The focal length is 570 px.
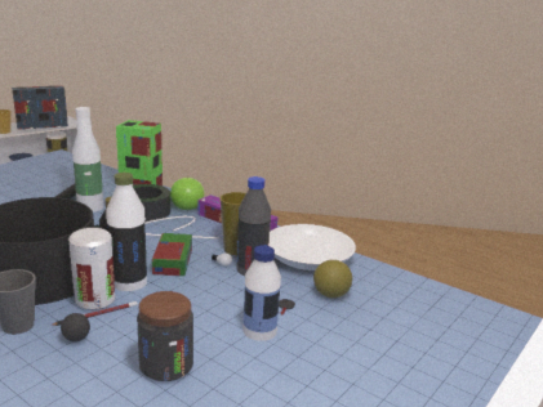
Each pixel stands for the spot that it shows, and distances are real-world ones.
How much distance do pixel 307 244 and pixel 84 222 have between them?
0.443m

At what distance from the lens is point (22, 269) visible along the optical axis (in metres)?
0.857

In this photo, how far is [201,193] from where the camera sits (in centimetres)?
130.1

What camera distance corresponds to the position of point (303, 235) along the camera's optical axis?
1182 mm

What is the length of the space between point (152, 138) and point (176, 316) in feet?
2.298

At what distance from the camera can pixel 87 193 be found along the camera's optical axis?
49.59 inches

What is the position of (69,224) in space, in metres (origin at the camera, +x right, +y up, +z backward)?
(-0.384, -0.040, -1.060)

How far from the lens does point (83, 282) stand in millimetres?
886

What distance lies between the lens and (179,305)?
0.748 metres

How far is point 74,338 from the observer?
809mm

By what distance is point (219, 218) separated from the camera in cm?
125.8

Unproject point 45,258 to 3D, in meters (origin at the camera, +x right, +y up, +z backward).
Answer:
(-0.360, -0.087, -0.887)

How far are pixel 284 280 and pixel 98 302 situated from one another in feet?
1.098

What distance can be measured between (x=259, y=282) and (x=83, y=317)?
267 mm

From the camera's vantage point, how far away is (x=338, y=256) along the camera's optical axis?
44.15 inches

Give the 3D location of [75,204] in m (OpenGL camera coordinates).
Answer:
(-0.363, -0.001, -1.038)
